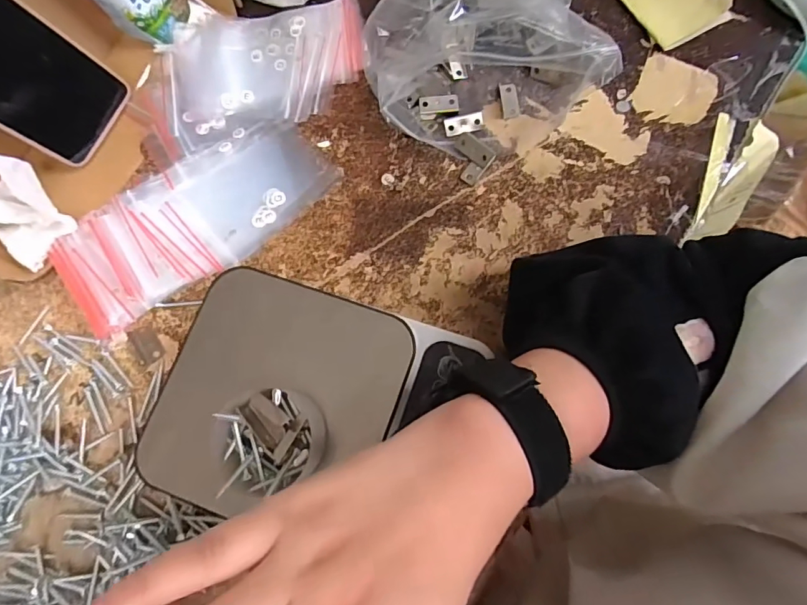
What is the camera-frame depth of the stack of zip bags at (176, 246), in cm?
34.7
